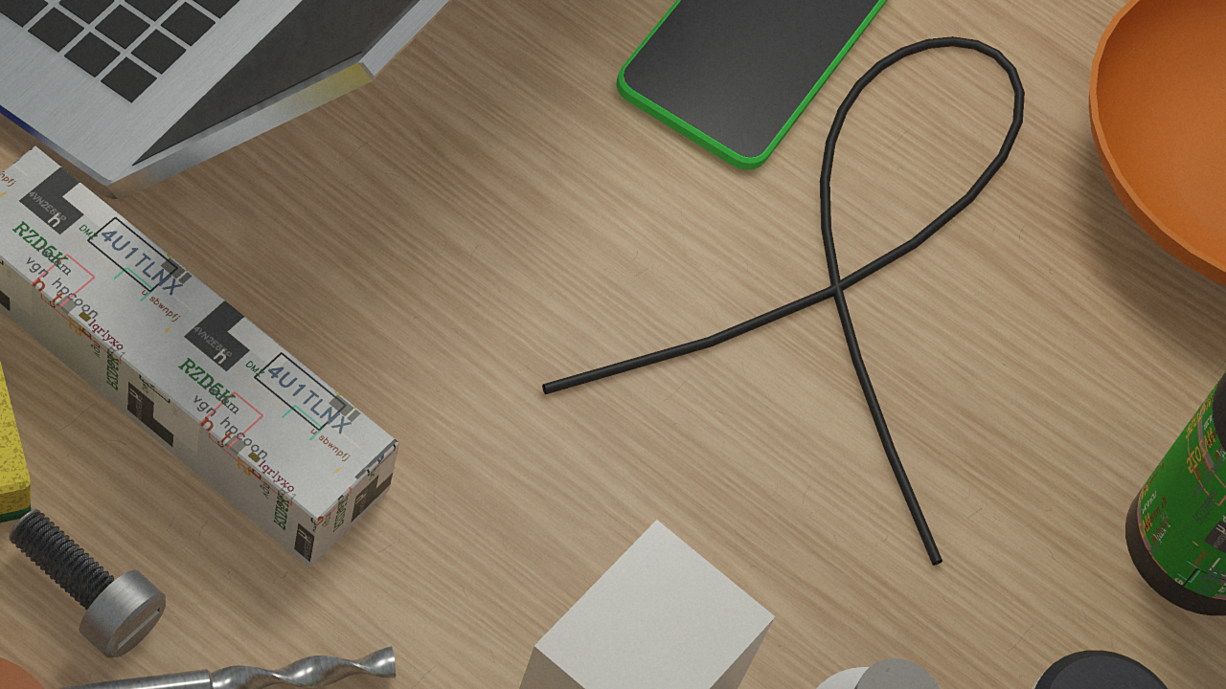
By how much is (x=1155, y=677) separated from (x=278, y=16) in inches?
18.31

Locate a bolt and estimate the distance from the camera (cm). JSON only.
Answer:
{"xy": [92, 587], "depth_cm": 99.1}

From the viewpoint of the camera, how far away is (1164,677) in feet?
3.516

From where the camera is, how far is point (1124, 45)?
1195 mm

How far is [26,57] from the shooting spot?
1.114 metres

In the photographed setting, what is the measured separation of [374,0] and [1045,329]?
32.5cm

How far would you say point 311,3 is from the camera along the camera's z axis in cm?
111.5

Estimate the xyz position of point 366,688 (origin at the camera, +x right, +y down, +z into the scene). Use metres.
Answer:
(-0.091, 0.127, 1.012)

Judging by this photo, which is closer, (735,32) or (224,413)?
(224,413)

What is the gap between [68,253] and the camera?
103.8 centimetres

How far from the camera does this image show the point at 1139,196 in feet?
3.859

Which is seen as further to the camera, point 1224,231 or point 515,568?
point 1224,231

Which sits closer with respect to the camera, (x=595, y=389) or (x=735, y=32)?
(x=595, y=389)

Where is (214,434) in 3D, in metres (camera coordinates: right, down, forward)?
(-0.147, 0.033, 1.010)

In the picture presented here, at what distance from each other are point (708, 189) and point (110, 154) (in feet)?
0.812

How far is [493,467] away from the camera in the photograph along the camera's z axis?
1.068 meters

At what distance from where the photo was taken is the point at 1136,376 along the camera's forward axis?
1.142 metres

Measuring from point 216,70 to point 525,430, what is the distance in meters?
0.200
